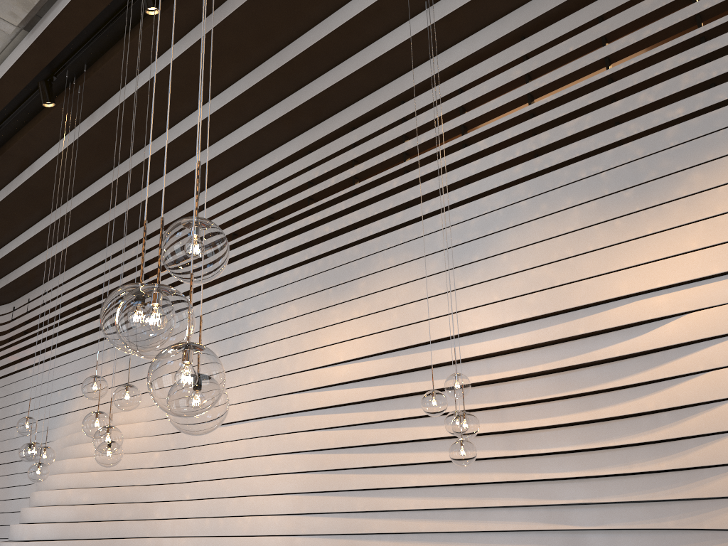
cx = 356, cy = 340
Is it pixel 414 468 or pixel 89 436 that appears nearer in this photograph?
pixel 89 436

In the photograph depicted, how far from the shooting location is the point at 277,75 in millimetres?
5886

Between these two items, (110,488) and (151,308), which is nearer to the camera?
(151,308)

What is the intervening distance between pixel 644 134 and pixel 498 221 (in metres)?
1.12

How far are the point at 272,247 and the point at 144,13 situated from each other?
7.89 feet

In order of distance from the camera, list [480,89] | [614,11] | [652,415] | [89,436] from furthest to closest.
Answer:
[480,89] → [614,11] → [652,415] → [89,436]

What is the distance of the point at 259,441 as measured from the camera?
5945 mm

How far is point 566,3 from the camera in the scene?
4692mm

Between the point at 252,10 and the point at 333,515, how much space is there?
4.39 metres

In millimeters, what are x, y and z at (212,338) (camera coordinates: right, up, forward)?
(-1540, 22, 6713)

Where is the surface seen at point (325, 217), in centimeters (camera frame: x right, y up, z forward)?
(-30, 117, 597)

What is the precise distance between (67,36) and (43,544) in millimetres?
5054

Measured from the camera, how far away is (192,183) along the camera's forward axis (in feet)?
24.2

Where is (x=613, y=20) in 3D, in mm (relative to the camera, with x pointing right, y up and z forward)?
(1837, 2296, 4490)

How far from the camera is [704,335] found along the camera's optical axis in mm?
3681

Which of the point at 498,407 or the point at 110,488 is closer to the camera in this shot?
the point at 498,407

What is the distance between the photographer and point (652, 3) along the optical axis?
432 cm

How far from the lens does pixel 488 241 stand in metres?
4.73

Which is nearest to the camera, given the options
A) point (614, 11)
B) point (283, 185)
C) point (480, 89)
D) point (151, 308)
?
point (151, 308)

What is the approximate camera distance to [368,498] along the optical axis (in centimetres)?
529

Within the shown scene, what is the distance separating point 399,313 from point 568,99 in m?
2.05

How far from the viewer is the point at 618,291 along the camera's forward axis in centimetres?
403

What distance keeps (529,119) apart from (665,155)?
1200mm
